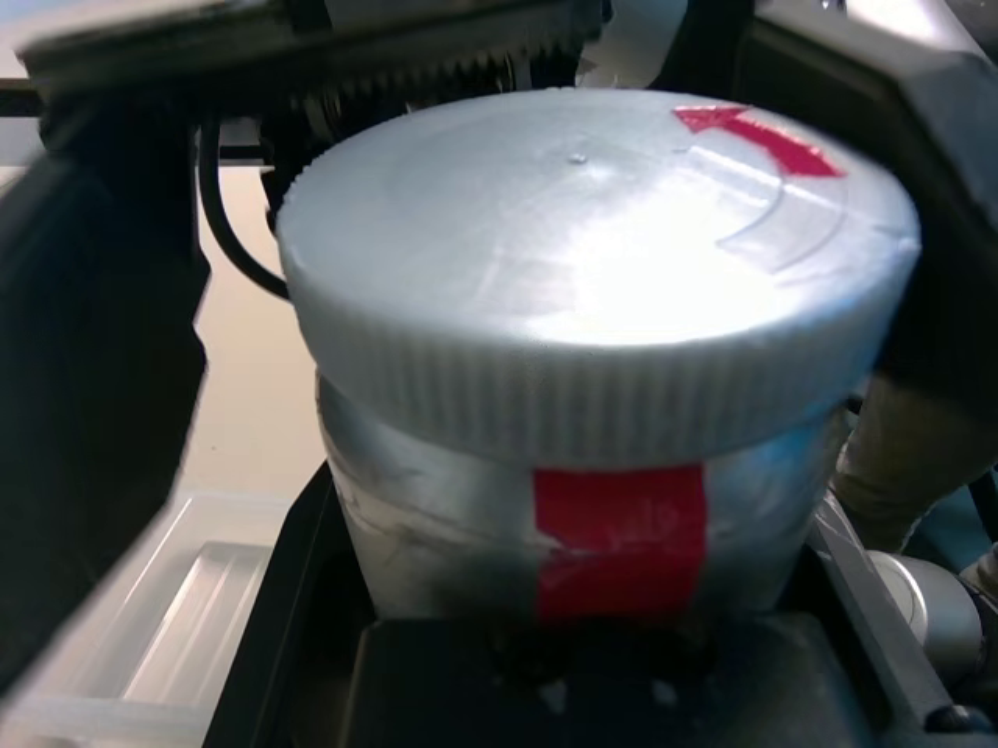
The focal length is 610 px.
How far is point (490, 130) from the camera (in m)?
0.074
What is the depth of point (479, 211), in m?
0.060
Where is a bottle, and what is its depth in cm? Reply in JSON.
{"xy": [583, 515], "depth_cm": 5.8}
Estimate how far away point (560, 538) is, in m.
0.059
